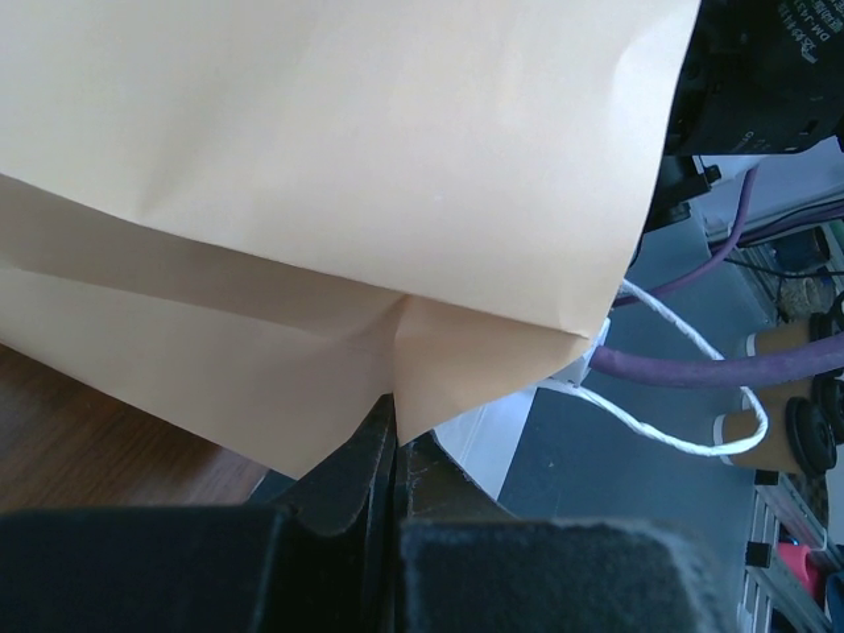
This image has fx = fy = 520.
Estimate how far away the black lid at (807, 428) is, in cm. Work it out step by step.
Actual span ≈ 8.2 cm
Edge pixels: (798, 399), (821, 473)
Span in pixels = √((821 - 798)² + (473 - 399)²) = 77 px
Depth = focal length · actual span / span in pixels = 520 · 8.2 / 77 = 55.4 cm
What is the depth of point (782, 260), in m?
0.88
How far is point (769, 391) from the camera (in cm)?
67.2
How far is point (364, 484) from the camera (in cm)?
8.4
